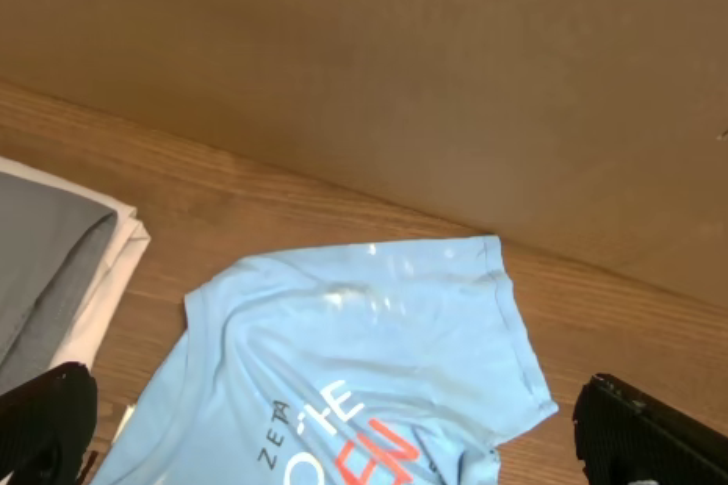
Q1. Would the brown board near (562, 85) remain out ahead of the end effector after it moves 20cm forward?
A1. yep

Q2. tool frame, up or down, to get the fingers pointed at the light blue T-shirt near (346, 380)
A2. down

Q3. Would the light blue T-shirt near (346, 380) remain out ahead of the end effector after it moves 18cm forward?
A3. yep

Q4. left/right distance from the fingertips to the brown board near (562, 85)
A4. 15cm right

